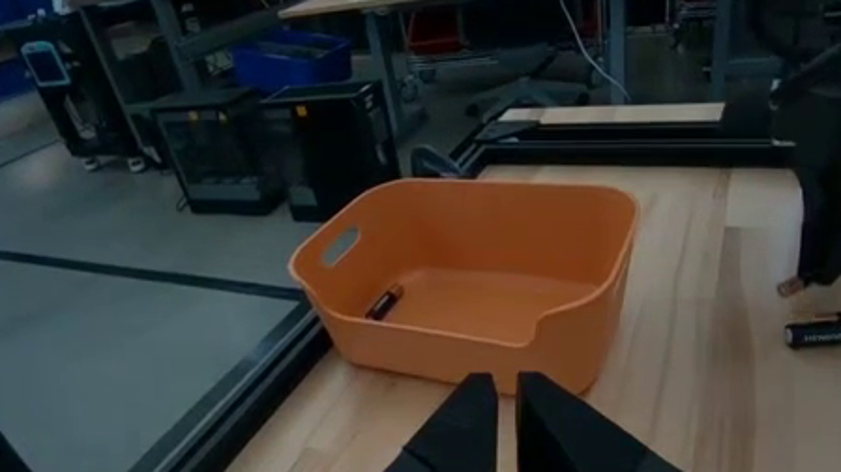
Prompt: How far off is the orange bin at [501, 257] from the hand's fingertips? Reply in plain English.
Response: Distance is 36.2 centimetres.

